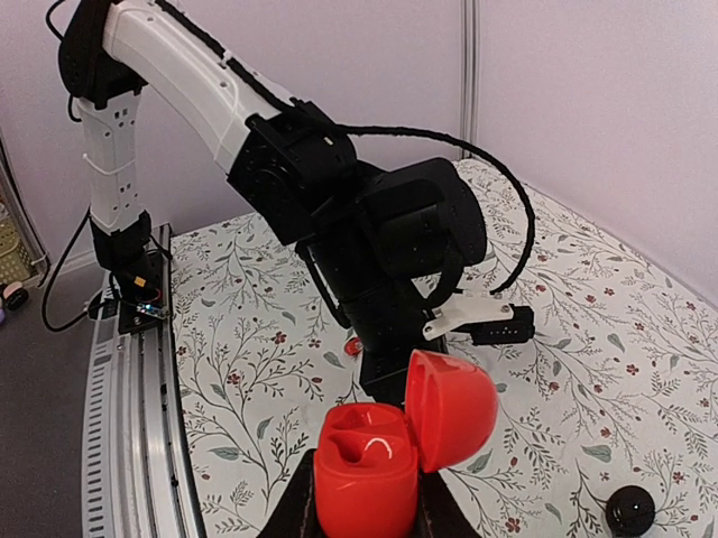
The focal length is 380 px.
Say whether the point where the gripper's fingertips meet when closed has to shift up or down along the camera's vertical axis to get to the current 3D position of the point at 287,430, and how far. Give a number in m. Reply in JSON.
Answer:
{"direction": "down", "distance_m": 0.108}

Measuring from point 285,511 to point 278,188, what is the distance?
199 mm

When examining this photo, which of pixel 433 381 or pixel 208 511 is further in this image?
pixel 208 511

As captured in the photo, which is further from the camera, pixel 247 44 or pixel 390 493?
pixel 247 44

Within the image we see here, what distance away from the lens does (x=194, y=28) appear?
0.237 meters

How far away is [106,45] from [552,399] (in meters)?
0.538

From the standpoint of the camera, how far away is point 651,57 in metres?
0.409

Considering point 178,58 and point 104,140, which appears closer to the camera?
point 178,58

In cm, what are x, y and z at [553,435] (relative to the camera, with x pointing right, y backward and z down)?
(18.7, -31.3, 16.3)

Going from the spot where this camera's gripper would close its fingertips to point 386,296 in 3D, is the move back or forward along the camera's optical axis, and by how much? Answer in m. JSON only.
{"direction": "forward", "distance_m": 0.180}

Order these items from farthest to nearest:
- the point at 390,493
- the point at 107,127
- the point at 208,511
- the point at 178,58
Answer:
the point at 107,127 > the point at 208,511 > the point at 178,58 > the point at 390,493

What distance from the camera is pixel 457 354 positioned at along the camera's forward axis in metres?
0.409

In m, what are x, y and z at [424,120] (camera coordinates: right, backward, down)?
(0.152, -0.851, -0.346)

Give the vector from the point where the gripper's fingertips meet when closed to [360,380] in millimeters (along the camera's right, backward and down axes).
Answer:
(-1, -189, 34)

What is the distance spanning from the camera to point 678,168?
1.432ft

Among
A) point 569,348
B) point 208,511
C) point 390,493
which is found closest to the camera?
point 390,493

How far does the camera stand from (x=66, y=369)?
1.344ft

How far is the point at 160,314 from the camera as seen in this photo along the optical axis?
0.476 meters

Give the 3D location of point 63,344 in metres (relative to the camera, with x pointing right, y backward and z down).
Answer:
(-0.446, -0.448, 0.117)

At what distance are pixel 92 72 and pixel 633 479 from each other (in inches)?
24.33

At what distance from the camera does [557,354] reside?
0.392 meters

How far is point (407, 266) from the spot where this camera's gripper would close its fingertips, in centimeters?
15.5

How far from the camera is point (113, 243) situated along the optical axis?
431 mm

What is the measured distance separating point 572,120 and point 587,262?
0.285 m

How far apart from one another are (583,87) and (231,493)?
783 mm

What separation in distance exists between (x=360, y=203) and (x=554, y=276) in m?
0.391

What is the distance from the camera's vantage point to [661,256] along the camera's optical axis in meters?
0.506
